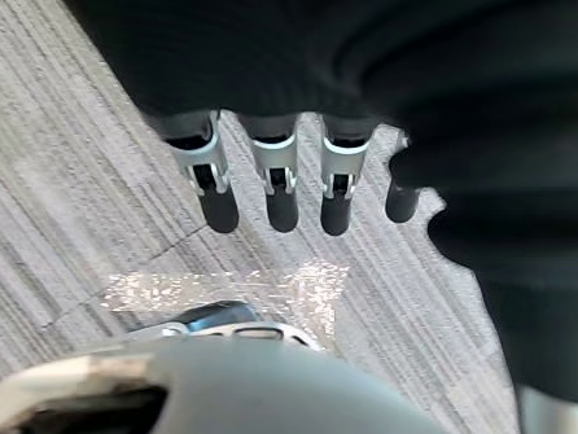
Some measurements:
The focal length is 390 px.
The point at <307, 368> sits 3.9 in from the camera.
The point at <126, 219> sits 25.1 in from the camera.
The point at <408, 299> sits 25.5 in from the camera.
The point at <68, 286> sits 24.6 in from the camera.
